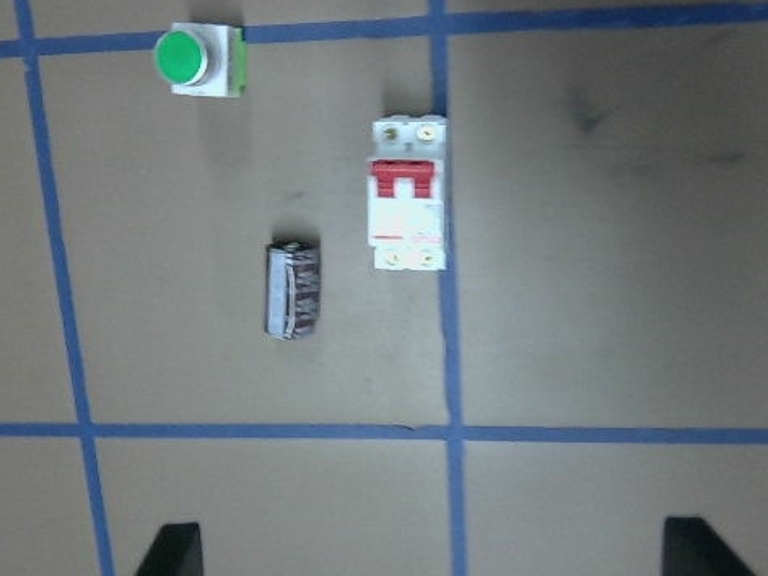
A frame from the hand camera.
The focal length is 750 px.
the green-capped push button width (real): 25 mm
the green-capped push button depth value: 362 mm
